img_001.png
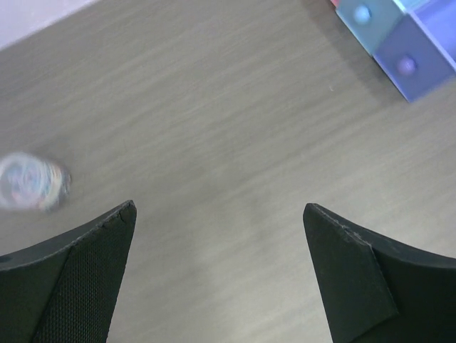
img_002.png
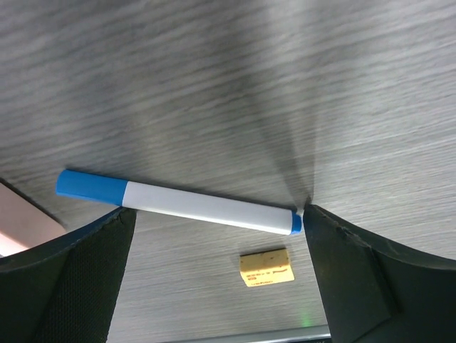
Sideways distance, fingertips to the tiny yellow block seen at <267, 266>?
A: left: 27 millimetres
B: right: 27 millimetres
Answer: B
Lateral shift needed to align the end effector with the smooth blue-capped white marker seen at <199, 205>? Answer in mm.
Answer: left: 11 millimetres
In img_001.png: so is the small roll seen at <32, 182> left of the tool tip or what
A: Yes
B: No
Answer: A
